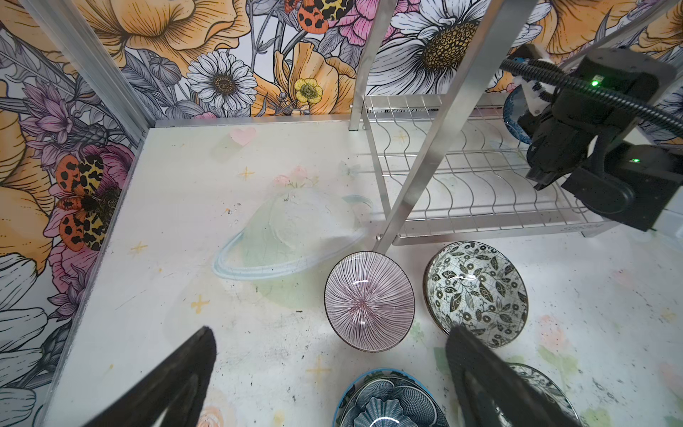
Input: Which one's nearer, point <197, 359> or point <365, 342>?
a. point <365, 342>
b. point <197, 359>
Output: b.
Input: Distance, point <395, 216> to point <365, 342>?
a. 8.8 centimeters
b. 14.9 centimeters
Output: b.
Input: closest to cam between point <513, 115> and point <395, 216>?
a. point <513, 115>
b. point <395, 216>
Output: b.
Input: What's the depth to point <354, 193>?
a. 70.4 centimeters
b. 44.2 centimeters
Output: b.
